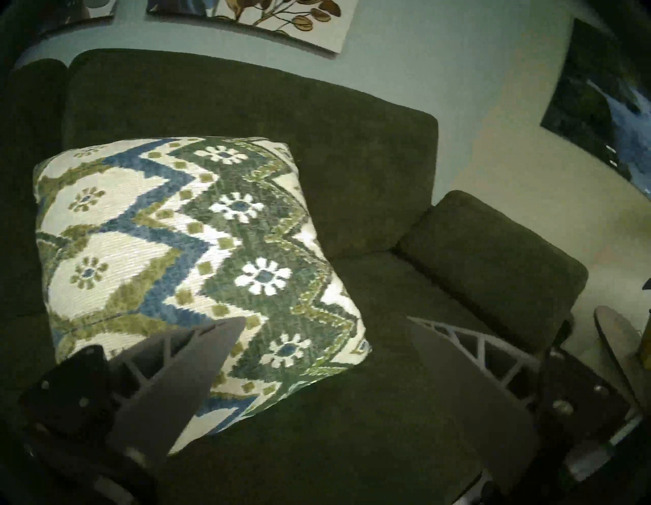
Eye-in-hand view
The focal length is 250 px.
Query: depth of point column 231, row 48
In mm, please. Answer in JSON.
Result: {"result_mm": 621}
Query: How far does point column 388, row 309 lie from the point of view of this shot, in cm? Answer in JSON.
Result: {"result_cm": 56.6}
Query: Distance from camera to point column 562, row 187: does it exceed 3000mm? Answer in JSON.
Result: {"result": false}
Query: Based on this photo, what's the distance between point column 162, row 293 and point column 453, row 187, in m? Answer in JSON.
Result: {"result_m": 1.931}
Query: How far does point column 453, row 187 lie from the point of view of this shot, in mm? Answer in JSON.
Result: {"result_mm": 1724}
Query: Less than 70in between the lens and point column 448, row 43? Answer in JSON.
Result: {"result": true}
